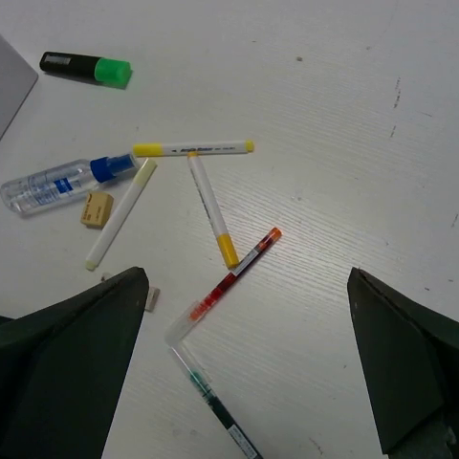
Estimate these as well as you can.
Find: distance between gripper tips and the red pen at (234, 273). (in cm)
18.9

